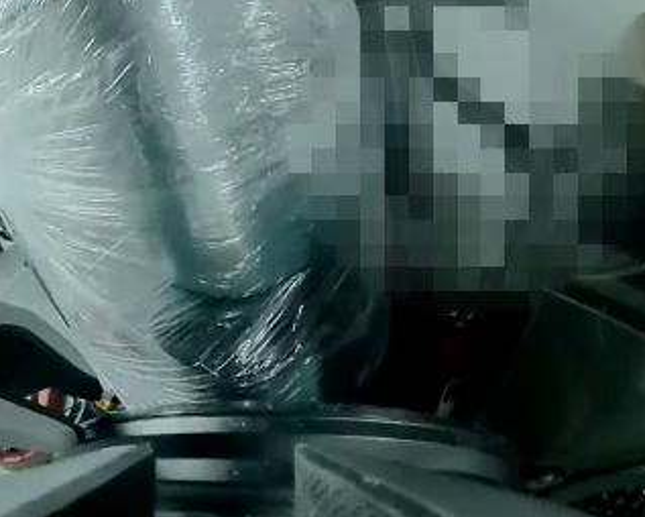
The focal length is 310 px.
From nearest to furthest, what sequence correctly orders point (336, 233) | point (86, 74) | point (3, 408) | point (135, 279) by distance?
1. point (3, 408)
2. point (86, 74)
3. point (135, 279)
4. point (336, 233)

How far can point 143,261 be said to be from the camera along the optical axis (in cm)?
27.7

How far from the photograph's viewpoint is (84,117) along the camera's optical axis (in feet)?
0.701

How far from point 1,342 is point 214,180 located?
221mm

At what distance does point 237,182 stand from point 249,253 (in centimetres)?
6.9

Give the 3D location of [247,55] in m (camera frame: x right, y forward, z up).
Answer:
(-0.059, 0.265, 0.194)

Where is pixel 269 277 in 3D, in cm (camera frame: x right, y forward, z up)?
(-5.5, 32.0, -2.0)

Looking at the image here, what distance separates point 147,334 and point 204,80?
0.276 m

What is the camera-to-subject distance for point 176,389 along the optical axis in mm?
332

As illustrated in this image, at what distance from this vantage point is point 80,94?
200 millimetres

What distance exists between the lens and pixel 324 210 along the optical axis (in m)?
0.378

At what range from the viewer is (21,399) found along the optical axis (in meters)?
0.111

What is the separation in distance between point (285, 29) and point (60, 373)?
0.381 m

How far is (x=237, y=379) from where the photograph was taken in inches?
12.97

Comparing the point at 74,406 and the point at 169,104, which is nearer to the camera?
the point at 169,104

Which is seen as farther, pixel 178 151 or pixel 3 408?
pixel 178 151

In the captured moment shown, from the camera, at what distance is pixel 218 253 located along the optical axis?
0.925 feet

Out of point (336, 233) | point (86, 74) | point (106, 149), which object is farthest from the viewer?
point (336, 233)

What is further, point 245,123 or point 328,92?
point 328,92

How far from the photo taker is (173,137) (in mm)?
241

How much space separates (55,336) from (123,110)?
20.2cm

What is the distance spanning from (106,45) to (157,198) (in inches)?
5.55

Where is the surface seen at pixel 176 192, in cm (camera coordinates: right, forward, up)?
(-13.0, 25.7, 6.4)
